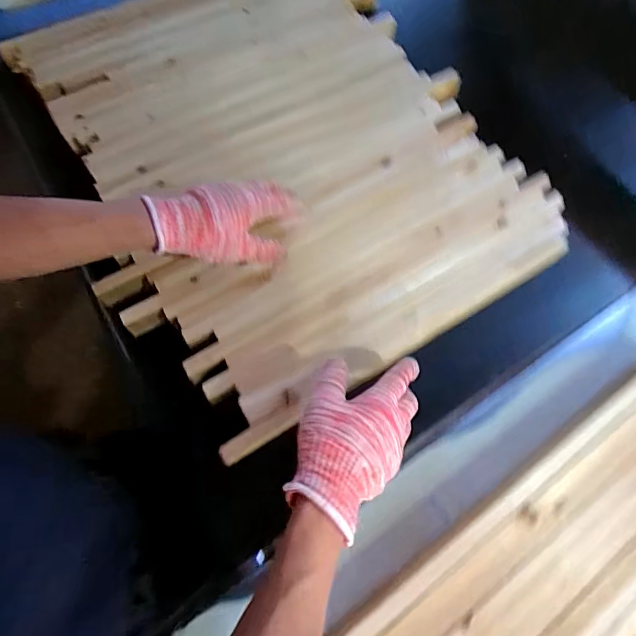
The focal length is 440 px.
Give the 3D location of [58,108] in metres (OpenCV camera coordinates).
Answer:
(-0.371, -0.301, 0.631)

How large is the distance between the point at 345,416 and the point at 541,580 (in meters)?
0.245

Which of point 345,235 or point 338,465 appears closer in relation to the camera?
point 338,465

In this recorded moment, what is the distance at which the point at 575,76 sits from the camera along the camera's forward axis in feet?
3.166

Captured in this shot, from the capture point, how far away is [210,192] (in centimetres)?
45.5

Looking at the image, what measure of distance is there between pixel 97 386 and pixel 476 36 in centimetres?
153.2

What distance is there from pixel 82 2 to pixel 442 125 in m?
0.620

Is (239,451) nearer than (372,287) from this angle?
Yes

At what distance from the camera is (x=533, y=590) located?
40.7 cm

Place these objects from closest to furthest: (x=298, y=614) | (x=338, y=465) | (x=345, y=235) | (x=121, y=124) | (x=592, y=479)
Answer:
(x=298, y=614)
(x=338, y=465)
(x=592, y=479)
(x=345, y=235)
(x=121, y=124)

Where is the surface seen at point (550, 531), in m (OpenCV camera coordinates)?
(0.224, 0.205, 0.424)

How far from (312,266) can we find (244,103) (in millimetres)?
282

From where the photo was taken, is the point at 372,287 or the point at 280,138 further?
the point at 280,138

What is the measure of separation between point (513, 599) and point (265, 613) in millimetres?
237

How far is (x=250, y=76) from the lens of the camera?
25.45 inches

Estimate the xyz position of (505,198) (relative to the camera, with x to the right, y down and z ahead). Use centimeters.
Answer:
(24.9, -15.9, 57.3)

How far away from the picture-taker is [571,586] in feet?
1.339

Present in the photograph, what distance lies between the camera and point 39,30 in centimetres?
70.3

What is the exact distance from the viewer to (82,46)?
2.318ft

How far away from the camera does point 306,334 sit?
503 millimetres

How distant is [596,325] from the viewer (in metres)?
0.549

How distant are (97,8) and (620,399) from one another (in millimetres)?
954

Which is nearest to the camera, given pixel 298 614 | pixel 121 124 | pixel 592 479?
pixel 298 614
